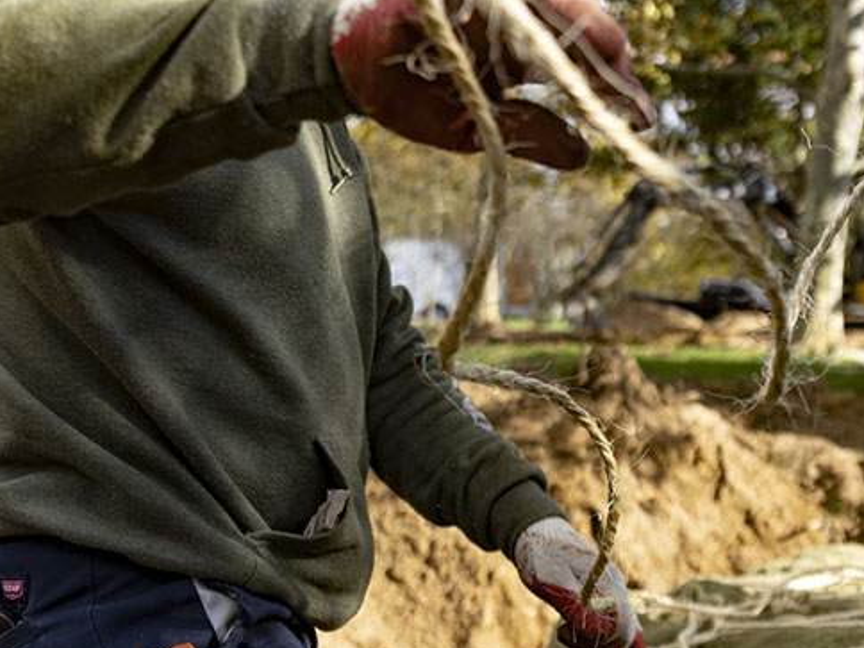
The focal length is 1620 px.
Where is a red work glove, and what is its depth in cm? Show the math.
Pixel: (431, 91)
Opposite edges: (331, 50), (632, 75)
Apparent span = sqrt((632 - 331)**2 + (75 - 50)**2) = 302 px
Physical span ~ 18.1 cm
Depth = focal length * physical span / apparent span = 1620 * 18.1 / 302 = 97.1 cm
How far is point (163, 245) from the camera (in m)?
1.177
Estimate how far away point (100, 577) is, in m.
1.175
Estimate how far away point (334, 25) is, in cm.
94.8
